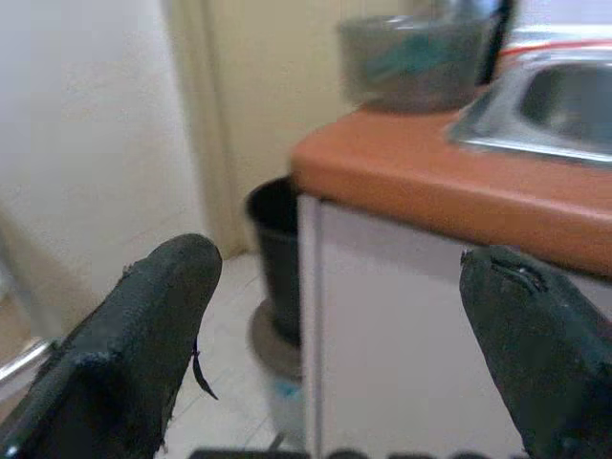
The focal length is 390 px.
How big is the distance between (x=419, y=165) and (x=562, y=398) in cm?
22.5

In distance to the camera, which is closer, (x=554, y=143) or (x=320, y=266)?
(x=554, y=143)

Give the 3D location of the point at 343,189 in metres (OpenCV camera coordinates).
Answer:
(0.025, -0.030, 0.287)

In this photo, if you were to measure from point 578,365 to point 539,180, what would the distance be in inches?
8.50

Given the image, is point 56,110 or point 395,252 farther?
point 56,110

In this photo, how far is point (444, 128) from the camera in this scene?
0.331m

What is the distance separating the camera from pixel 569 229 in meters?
0.217

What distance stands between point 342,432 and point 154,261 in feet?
1.654

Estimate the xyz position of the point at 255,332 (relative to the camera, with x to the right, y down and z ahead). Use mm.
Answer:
(-114, 215, 818)

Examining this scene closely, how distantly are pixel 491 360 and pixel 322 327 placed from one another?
0.334 meters

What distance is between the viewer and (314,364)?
0.462 m

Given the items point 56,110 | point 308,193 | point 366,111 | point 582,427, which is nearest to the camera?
point 582,427

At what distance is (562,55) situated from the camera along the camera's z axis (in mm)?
557

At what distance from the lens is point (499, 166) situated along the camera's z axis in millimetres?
264

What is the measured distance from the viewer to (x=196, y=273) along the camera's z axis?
8.8 cm

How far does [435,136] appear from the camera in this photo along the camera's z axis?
0.318 metres

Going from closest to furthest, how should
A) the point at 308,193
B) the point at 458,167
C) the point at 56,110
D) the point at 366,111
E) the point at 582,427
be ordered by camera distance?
the point at 582,427 → the point at 458,167 → the point at 308,193 → the point at 366,111 → the point at 56,110

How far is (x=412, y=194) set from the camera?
25.9 cm

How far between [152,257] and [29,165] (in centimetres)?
102.4

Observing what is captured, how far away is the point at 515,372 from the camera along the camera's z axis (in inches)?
3.06

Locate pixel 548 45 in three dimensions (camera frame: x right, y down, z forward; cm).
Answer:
(36.2, -28.2, 58.4)

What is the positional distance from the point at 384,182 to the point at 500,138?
11.1 centimetres

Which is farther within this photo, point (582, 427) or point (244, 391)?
point (244, 391)
